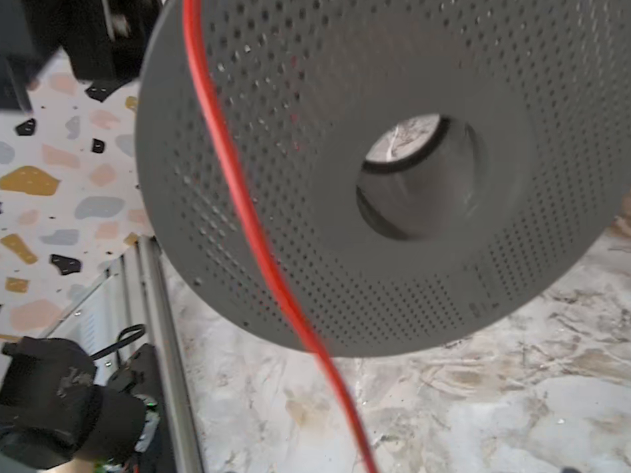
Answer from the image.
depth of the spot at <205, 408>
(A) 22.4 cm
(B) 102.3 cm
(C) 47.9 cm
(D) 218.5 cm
(C) 47.9 cm
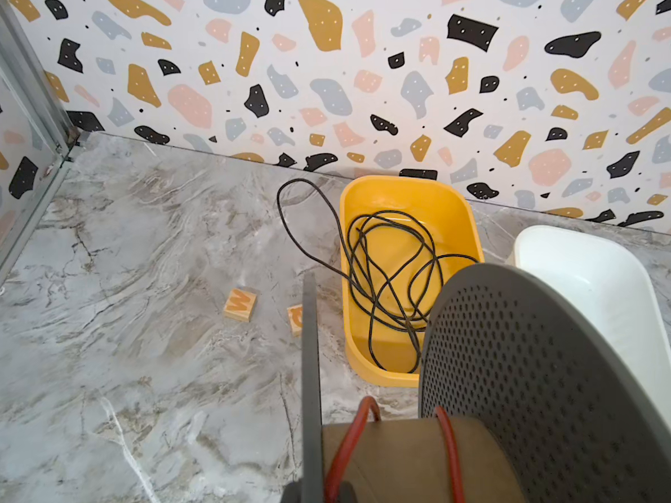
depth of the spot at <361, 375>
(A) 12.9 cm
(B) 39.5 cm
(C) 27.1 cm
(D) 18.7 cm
(B) 39.5 cm
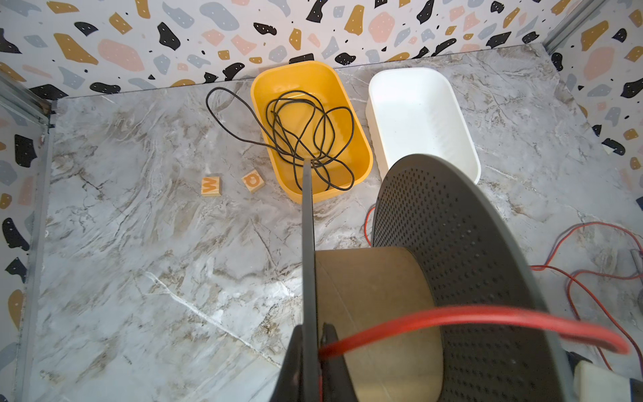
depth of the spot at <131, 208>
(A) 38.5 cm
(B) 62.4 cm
(A) 38.5 cm
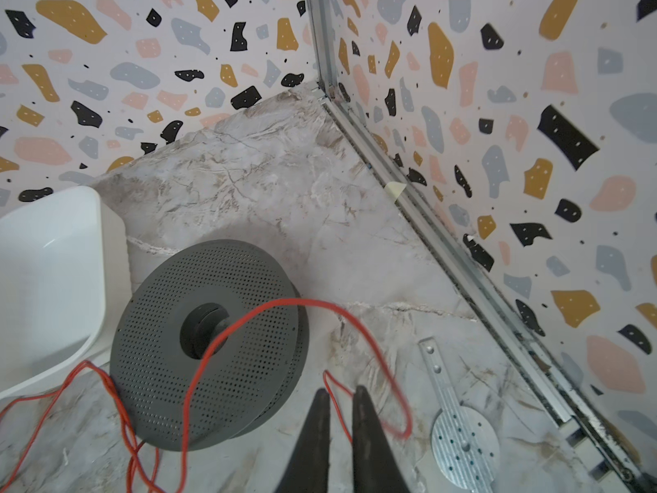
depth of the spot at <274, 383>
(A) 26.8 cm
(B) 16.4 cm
(A) 26.8 cm
